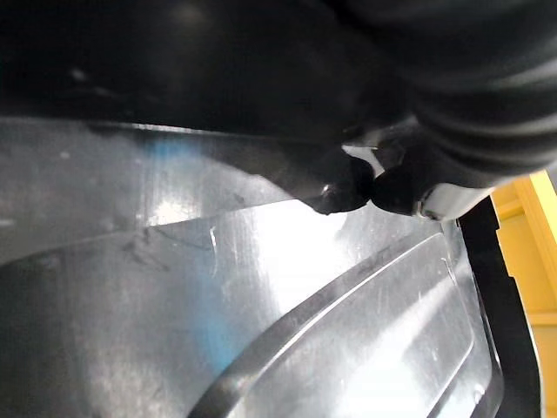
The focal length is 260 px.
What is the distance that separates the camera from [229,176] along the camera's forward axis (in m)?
0.09

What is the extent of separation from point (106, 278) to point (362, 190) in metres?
0.11

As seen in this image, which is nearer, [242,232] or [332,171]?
[242,232]

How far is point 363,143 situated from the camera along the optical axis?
0.12 metres

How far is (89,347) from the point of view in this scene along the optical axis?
0.07 m

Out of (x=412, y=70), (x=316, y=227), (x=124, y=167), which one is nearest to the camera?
(x=412, y=70)

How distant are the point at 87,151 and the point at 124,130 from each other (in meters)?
0.01

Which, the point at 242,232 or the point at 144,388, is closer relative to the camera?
the point at 144,388

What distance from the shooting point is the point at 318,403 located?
0.296ft

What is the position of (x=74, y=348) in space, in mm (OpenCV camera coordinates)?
(-52, 32, 64)

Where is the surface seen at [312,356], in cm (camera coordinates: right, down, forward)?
(0.9, 5.0, 9.5)

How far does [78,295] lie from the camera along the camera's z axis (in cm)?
6.8

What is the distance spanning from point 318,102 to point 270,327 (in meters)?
0.08

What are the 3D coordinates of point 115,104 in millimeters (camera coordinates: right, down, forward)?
(-48, -31, 74)

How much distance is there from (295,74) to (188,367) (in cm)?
8.8

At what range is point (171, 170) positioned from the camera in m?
0.09

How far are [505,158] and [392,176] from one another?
45 millimetres

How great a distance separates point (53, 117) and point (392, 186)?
11.4 centimetres

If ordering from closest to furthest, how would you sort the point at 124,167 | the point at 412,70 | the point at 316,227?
the point at 412,70
the point at 124,167
the point at 316,227

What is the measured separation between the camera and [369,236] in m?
0.12

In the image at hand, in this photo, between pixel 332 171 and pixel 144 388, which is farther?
pixel 332 171

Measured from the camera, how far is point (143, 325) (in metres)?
0.07

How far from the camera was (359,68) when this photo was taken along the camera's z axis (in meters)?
0.07
